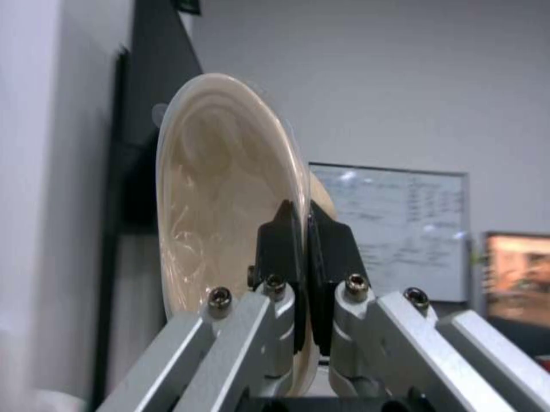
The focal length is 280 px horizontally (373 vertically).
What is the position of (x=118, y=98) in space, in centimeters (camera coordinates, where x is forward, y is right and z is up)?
(74.2, -42.8, 21.8)

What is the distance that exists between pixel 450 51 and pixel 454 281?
5.419ft

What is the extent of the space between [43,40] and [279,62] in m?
2.20

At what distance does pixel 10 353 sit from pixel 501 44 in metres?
3.73

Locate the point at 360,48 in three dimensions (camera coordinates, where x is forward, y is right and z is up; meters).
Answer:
(2.653, 0.813, 1.142)

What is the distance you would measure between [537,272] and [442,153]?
5.988 ft

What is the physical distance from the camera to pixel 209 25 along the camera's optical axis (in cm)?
267.9

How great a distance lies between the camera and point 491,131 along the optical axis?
2.62 m

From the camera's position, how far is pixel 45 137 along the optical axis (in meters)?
0.66

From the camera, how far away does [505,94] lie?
8.638ft

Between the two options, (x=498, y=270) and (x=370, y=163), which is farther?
(x=370, y=163)

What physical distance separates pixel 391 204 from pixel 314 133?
0.85 m

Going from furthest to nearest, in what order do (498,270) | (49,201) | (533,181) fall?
1. (533,181)
2. (498,270)
3. (49,201)

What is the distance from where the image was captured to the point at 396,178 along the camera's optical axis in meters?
2.46

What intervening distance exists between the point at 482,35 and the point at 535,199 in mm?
1285

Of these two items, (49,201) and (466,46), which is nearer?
(49,201)

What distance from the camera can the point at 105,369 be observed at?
0.80 meters

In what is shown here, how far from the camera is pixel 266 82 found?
8.622ft

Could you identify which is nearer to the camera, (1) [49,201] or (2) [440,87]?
(1) [49,201]

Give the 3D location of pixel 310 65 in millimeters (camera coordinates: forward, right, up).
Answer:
(2648, 331, 1013)

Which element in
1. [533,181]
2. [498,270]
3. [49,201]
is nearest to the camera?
[49,201]

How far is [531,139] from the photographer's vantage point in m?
2.61

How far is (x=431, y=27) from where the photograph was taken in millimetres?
2663
